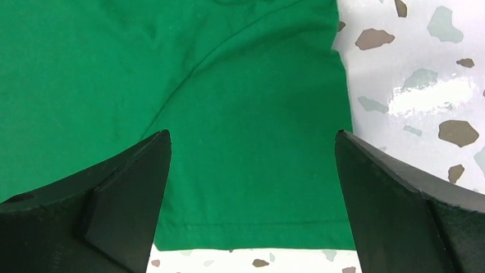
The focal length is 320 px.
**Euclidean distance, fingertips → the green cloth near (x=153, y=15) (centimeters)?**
12.2

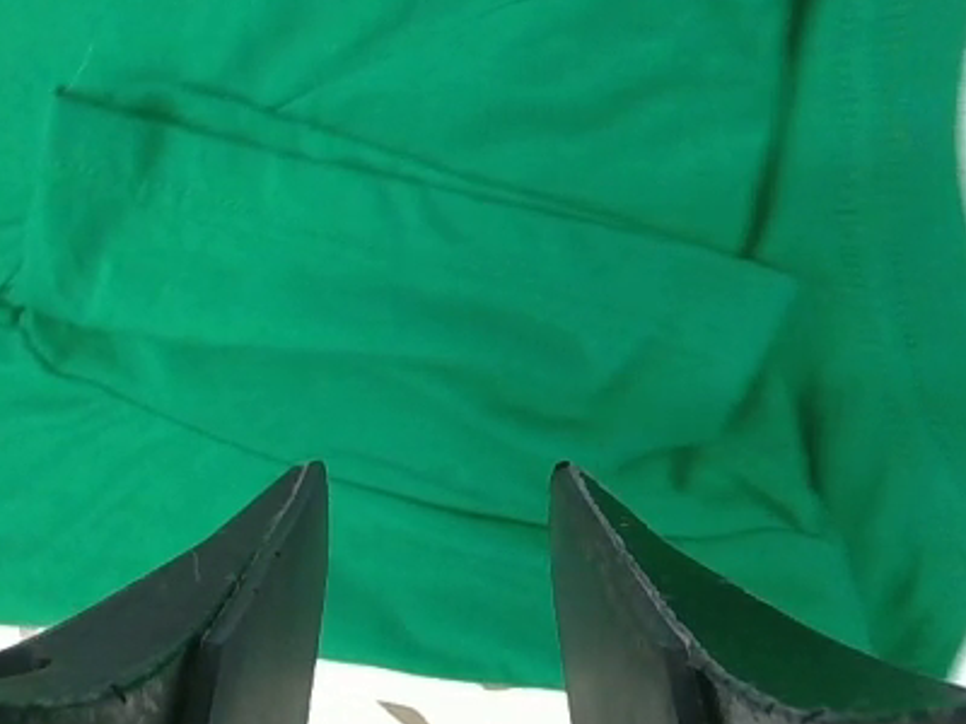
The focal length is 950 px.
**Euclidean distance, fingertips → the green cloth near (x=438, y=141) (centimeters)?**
9.8

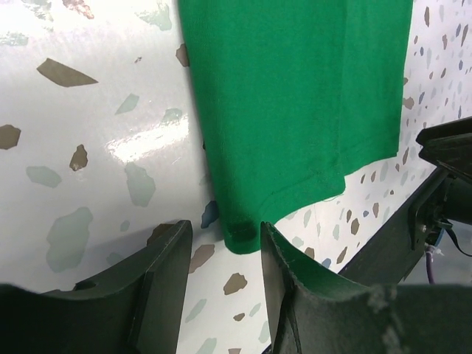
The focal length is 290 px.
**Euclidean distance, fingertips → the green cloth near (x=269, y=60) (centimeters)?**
9.3

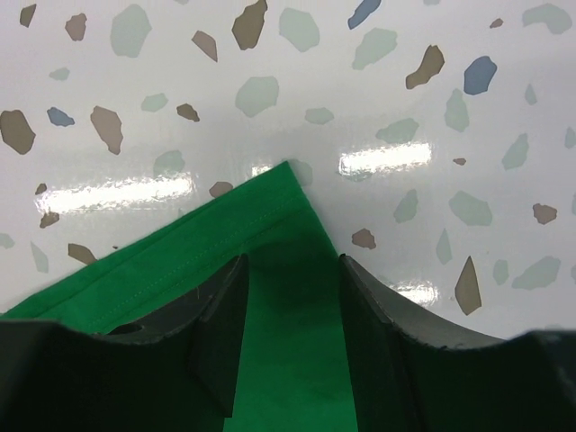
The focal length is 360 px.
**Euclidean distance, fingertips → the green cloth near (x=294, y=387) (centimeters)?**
6.4

